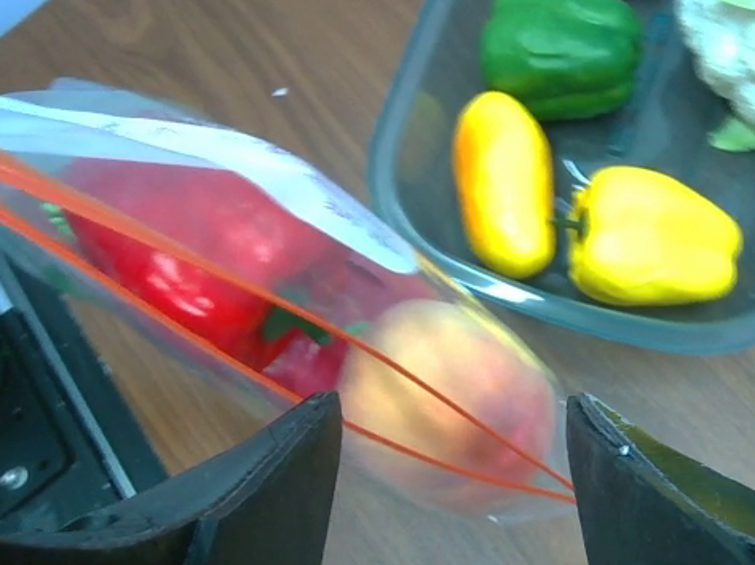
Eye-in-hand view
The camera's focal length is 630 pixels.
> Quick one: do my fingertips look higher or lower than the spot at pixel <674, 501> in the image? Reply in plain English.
The fingertips are higher in the image.
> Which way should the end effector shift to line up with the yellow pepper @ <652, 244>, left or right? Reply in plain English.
I'd say right.
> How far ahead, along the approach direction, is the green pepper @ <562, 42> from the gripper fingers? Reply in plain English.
The green pepper @ <562, 42> is 27 centimetres ahead.
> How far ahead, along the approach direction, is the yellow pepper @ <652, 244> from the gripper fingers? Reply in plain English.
Around 16 centimetres forward.
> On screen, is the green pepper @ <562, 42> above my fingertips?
Yes.
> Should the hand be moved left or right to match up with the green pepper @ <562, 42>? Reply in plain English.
Right, I think.
